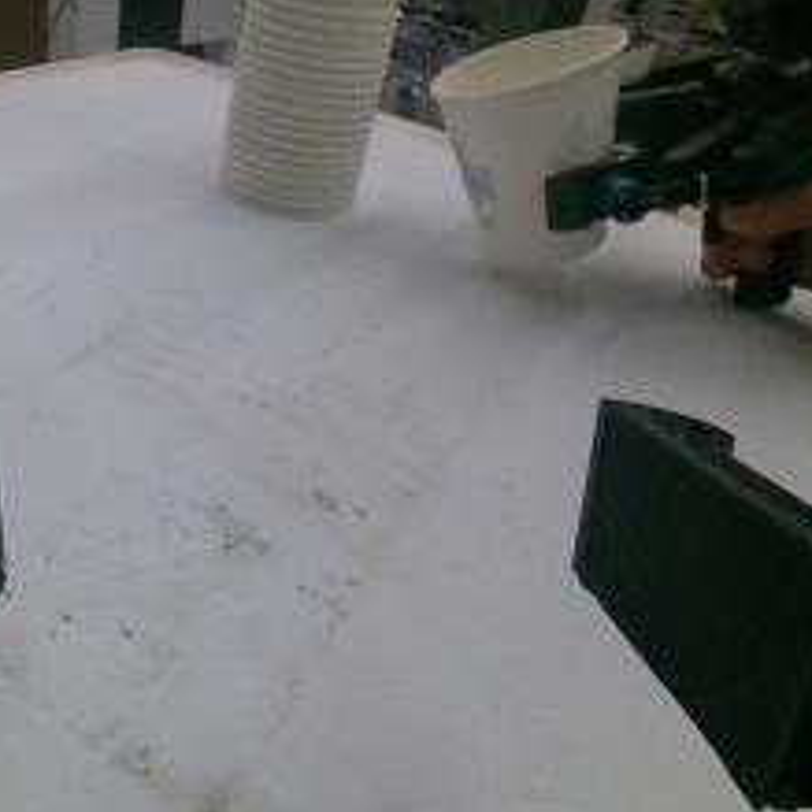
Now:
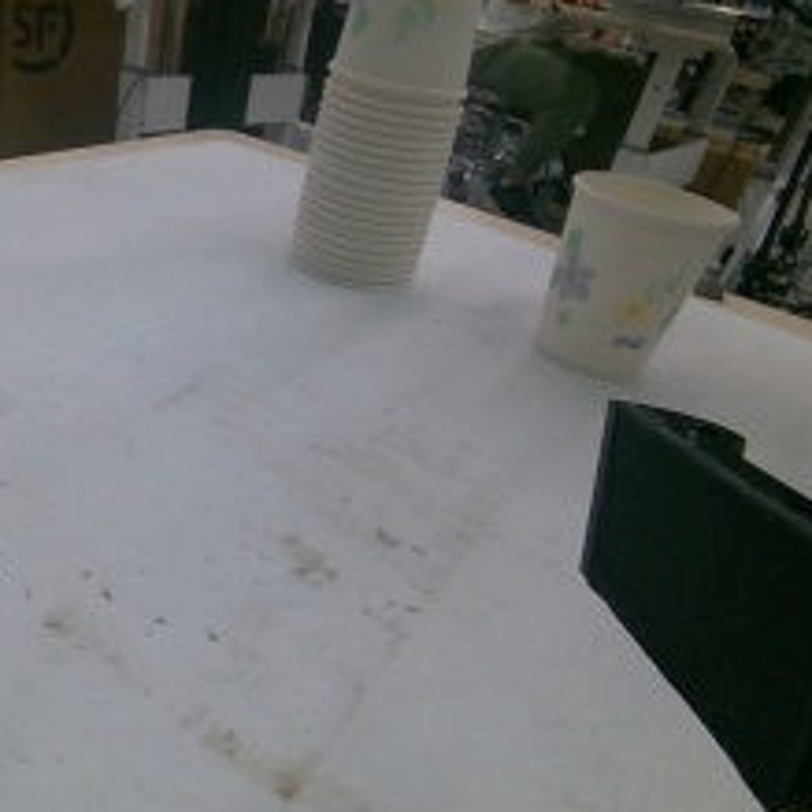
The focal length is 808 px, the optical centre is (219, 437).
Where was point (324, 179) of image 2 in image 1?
[250, 97]
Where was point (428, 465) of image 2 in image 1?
[370, 413]
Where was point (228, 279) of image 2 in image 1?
[151, 214]
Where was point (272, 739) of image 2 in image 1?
[194, 753]
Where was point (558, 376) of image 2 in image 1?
[509, 304]
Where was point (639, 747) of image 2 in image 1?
[604, 723]
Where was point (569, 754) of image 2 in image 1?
[527, 740]
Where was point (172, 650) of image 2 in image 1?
[79, 653]
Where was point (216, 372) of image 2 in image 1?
[136, 320]
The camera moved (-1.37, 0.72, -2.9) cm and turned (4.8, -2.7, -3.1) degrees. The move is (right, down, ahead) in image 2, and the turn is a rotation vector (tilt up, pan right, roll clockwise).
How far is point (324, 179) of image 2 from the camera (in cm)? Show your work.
Same point in image 1: (250, 97)
Lens distortion: small
Corrected for the turn = (250, 97) rotated by (-4.8, 2.7, 3.1) degrees = (303, 176)
Parallax in x = 303 - 324 = -21 px
Pixels from centre = 303 - 219 = 84 px
Depth = (focal length * move right - pixels from centre * move ahead) / parallax = (808 * (-1.37) - 84 * (-2.9)) / (-21) = (-1106.96 - (-243.6)) / (-21) = -863.36 / (-21) = 41.1 cm
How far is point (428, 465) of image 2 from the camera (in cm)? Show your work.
Same point in image 1: (370, 413)
Lens distortion: small
Corrected for the turn = (370, 413) rotated by (-4.8, 2.7, 3.1) degrees = (409, 490)
Parallax in y = 490 - 465 = 25 px
Pixels from centre = 490 - 437 = 53 px
Depth = (focal length * move down - pixels from centre * move ahead) / parallax = (808 * 0.72 - 53 * (-2.9)) / 25 = (581.76 - (-153.7)) / 25 = 735.46 / 25 = 29.4 cm
